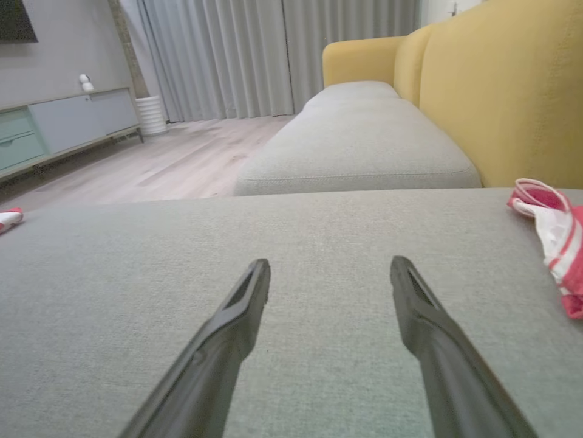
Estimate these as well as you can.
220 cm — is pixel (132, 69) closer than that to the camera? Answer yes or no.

No

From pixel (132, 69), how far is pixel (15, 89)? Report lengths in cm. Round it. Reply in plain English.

Between pixel (132, 69) and pixel (15, 89), the distance is 118 cm.

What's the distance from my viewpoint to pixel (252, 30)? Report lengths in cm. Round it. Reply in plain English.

From where the picture was taken, pixel (252, 30) is about 349 cm away.

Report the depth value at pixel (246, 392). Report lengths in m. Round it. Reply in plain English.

The estimated depth of pixel (246, 392) from the camera is 0.18 m.

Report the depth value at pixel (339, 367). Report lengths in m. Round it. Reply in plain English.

From the viewpoint of this photo, pixel (339, 367) is 0.18 m away.

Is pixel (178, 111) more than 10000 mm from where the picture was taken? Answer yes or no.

No

